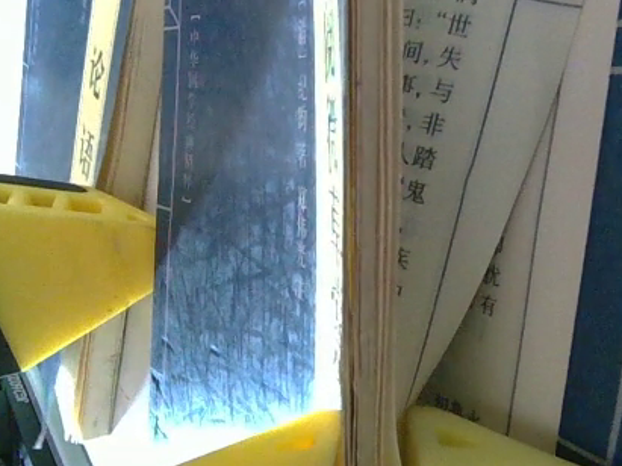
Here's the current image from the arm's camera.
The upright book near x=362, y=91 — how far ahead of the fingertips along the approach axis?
8mm
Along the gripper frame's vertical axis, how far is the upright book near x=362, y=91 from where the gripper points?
up 53mm
